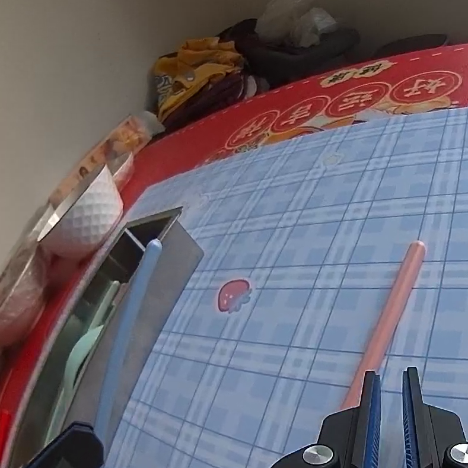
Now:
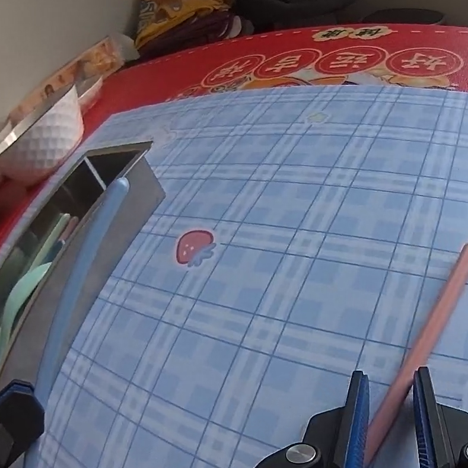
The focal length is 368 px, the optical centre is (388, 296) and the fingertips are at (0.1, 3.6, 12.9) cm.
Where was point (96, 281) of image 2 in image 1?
[149, 336]
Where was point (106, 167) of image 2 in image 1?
[145, 234]
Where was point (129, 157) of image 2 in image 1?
[164, 222]
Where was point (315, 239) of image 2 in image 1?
[338, 271]
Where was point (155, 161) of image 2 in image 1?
[192, 224]
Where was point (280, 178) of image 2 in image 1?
[304, 221]
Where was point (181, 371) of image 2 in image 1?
[228, 405]
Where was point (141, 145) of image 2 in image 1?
[174, 210]
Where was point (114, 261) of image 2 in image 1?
[163, 317]
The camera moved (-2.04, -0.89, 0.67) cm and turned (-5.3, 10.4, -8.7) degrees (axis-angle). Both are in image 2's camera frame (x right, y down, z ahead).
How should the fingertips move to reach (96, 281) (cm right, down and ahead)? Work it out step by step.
Match in image 1: (149, 336)
Lens distortion: too large to triangulate
Estimated depth ~ 16.3 cm
Right of the camera ~ -16.9 cm
Down from the camera ~ -0.9 cm
From the fingertips = (right, down, depth) - fingertips = (-16.9, -0.9, 16.3) - (0.1, 3.6, 12.9) = (-17.0, -4.5, 3.4) cm
Would the fingertips close on that exact spot? no
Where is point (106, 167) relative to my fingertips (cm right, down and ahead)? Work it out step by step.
Match in image 1: (145, 234)
Lens distortion: too large to triangulate
Estimated depth ~ 19.8 cm
Right of the camera ~ -20.7 cm
Down from the camera ~ -9.5 cm
From the fingertips = (right, down, depth) - fingertips = (-20.7, -9.5, 19.8) - (0.1, 3.6, 12.9) = (-20.8, -13.1, 6.9) cm
Would the fingertips close on that exact spot? no
